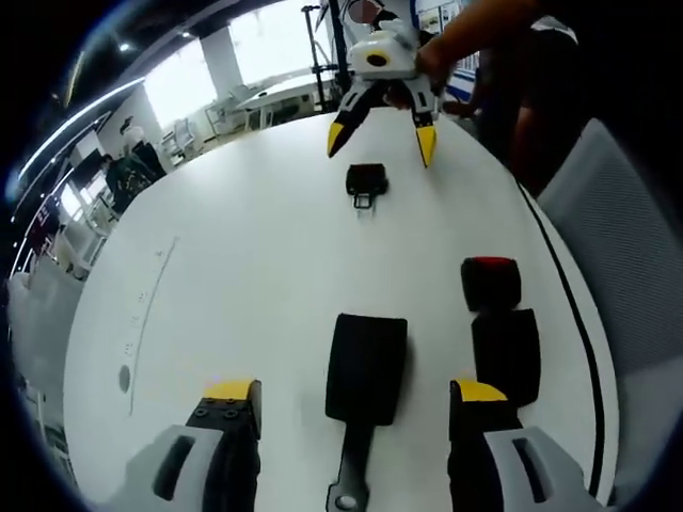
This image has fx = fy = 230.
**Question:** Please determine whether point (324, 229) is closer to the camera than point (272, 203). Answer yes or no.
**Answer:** Yes

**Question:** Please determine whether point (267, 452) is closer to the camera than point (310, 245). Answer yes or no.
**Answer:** Yes

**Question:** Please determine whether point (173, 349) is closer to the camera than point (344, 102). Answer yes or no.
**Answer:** Yes

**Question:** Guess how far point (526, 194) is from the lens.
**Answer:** 24.2 centimeters

